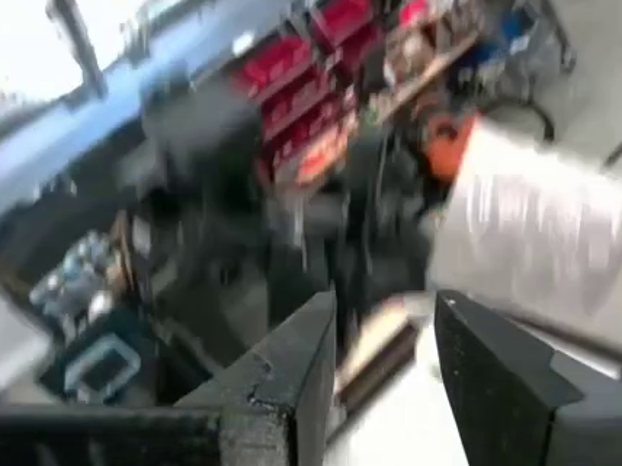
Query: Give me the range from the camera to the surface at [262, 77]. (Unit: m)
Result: 4.24 m
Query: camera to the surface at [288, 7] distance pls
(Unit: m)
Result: 4.26 m
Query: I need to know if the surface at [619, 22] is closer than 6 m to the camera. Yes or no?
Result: yes
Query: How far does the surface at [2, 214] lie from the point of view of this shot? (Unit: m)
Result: 4.20 m
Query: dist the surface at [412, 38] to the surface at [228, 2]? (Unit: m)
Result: 1.74 m
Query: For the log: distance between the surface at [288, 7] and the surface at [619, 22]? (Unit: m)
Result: 2.74 m
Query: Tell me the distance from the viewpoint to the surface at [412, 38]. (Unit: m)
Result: 3.53 m
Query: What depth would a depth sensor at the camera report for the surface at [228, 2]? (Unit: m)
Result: 4.20 m
